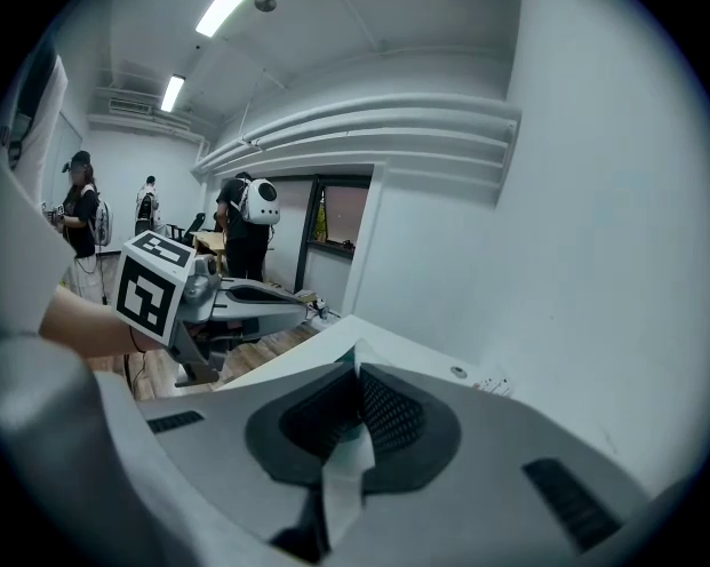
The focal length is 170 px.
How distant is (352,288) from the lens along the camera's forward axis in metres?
1.62

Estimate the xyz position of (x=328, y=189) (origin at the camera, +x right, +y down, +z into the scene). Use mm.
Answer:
(-326, -1149, 1918)

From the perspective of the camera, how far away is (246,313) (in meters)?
0.15

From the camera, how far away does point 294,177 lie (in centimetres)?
208.1

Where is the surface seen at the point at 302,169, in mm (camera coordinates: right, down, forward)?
(-648, -1380, 1810)

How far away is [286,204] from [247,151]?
0.91m

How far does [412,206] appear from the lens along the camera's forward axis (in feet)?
4.21

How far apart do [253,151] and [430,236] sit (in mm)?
2417

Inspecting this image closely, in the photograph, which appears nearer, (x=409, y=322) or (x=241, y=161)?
(x=409, y=322)

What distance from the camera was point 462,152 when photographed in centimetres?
100.4

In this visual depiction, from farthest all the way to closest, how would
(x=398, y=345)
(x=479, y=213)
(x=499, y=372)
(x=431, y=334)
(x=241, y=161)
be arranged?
(x=241, y=161), (x=431, y=334), (x=479, y=213), (x=398, y=345), (x=499, y=372)

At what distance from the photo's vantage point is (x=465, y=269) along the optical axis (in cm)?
117.7

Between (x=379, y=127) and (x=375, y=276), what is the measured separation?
1.23 metres

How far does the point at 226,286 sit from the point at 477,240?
1.45 meters

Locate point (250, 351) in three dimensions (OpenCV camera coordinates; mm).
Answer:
(-977, 644, 1427)

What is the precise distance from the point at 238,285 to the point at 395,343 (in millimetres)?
615

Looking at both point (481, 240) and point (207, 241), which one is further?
point (207, 241)

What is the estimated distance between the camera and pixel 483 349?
593 millimetres

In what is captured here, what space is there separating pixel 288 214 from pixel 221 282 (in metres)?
2.37

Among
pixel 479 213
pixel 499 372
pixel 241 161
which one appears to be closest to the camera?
pixel 499 372

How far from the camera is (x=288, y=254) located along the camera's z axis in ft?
7.49

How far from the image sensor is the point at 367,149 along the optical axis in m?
1.36

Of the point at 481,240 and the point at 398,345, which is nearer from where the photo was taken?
the point at 398,345
